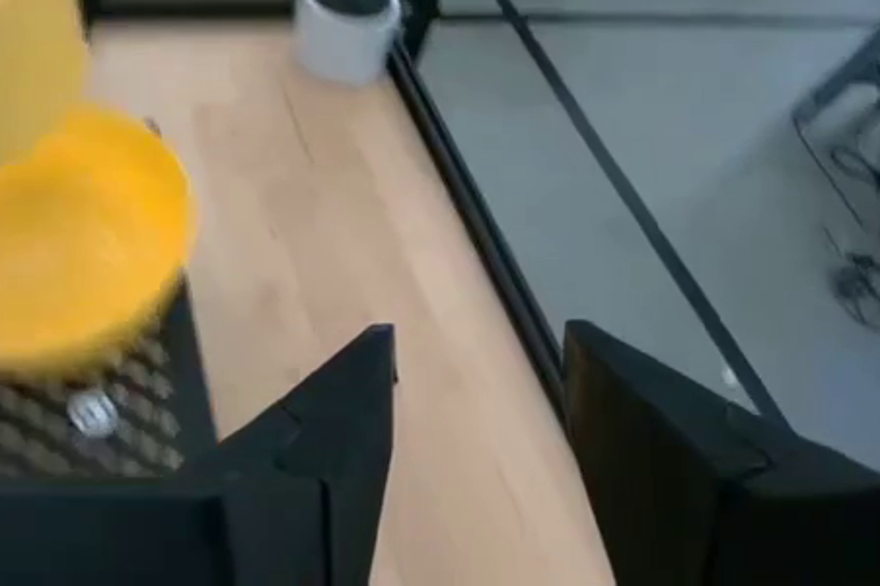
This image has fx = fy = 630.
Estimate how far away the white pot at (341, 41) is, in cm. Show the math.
Actual size ≈ 9.9 cm
Edge pixels: (294, 13), (394, 38)
Apparent size = √((394 − 294)² + (38 − 13)²) = 103 px
Distance = focal length × actual size / apparent size = 630 × 9.9 / 103 = 60.6 cm
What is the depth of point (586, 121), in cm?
222.0
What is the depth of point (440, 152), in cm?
60.5
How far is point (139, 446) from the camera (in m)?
0.253
